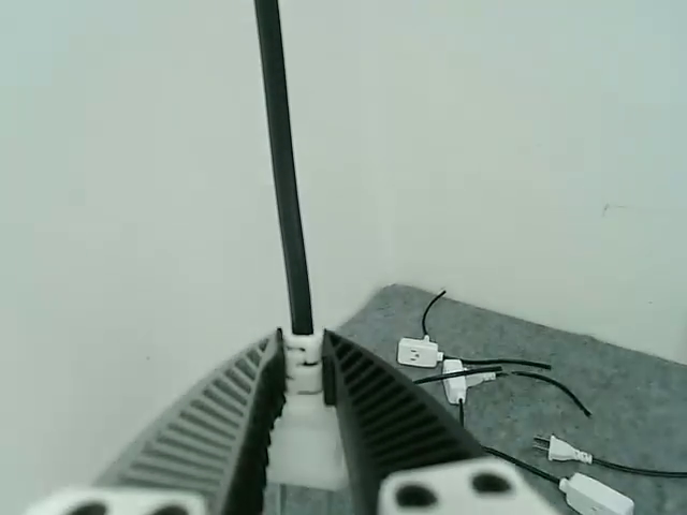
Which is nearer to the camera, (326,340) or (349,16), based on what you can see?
(326,340)

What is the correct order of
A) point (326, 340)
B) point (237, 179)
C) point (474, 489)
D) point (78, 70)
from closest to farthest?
point (474, 489) < point (326, 340) < point (78, 70) < point (237, 179)

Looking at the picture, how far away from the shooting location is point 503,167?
579mm

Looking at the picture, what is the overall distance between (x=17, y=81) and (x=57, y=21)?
5.1 cm

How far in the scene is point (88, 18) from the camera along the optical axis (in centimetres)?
36.1

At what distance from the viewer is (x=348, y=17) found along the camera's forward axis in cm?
55.9

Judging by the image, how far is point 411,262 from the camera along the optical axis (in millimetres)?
724

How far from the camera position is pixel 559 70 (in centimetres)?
50.0

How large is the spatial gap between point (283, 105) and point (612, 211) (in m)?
0.515

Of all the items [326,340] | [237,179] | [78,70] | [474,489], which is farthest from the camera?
[237,179]

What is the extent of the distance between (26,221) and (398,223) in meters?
0.465

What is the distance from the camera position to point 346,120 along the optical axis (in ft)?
2.020

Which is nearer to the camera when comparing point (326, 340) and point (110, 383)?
point (326, 340)

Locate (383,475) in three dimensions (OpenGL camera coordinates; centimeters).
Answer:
(0.7, -3.5, -7.9)

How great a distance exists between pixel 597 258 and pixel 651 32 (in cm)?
23.7

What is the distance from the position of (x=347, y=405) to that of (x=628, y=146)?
51.4cm

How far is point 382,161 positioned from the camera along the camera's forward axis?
67.0cm

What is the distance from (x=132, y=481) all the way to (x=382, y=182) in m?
0.632

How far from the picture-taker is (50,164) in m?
0.379

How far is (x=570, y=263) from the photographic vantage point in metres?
0.581

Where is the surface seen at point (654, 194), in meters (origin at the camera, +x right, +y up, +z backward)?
(0.323, 0.067, -0.502)

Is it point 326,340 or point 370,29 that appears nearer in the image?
point 326,340

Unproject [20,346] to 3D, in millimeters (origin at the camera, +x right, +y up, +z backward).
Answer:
(-261, -71, -397)
